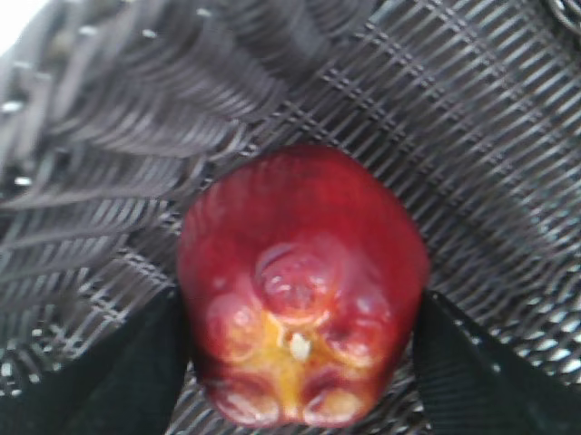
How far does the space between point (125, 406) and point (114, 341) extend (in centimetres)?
1.6

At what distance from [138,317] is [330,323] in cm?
4.3

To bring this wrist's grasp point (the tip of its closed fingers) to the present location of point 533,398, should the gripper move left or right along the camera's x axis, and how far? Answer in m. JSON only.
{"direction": "right", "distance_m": 0.036}

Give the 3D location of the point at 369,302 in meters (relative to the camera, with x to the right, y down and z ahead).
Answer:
(0.016, 0.021, 0.096)

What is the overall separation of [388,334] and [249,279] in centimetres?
3.2

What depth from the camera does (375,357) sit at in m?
0.10

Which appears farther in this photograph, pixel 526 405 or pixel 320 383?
pixel 320 383

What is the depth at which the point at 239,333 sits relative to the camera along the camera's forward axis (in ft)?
0.32

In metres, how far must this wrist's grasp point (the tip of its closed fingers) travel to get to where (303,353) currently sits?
0.02

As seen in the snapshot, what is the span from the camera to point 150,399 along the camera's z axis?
91 millimetres

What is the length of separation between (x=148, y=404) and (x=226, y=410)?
0.75 inches

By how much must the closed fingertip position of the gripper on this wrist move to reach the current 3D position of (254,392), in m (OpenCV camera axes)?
(-0.011, 0.009, -0.021)

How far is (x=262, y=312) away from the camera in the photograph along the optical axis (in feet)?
0.31

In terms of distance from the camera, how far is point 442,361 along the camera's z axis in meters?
0.10

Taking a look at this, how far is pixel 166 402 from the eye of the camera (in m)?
0.10

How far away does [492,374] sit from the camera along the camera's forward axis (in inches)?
3.08

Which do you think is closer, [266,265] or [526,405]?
[526,405]

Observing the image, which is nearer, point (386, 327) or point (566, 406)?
point (566, 406)

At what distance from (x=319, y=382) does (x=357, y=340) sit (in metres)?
0.01

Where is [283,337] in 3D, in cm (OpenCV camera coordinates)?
(-0.2, 2.9, 9.7)

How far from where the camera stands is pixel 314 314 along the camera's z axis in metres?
0.09

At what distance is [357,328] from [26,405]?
0.198 ft

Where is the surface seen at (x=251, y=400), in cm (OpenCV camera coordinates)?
(-0.9, 4.3, 9.9)

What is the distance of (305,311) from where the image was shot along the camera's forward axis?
93 mm
